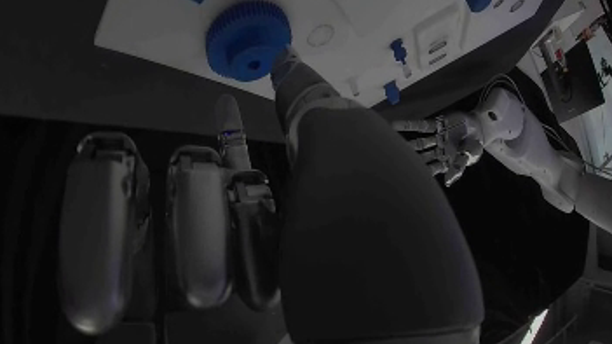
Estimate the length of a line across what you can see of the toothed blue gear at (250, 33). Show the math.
Physical size ≈ 5.2 cm
Edges: (222, 74), (271, 4)
Apparent size = √((271 − 222)² + (74 − 4)²) = 85 px
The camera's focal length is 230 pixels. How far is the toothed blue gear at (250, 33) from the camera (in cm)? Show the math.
Distance from the camera = focal length × physical size ÷ apparent size = 230 × 5.2 ÷ 85 = 14.1 cm
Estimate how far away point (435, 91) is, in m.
0.443
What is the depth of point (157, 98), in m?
0.195
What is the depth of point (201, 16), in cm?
13.2
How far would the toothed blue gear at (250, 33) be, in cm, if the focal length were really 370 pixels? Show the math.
Distance from the camera = focal length × physical size ÷ apparent size = 370 × 5.2 ÷ 85 = 22.6 cm
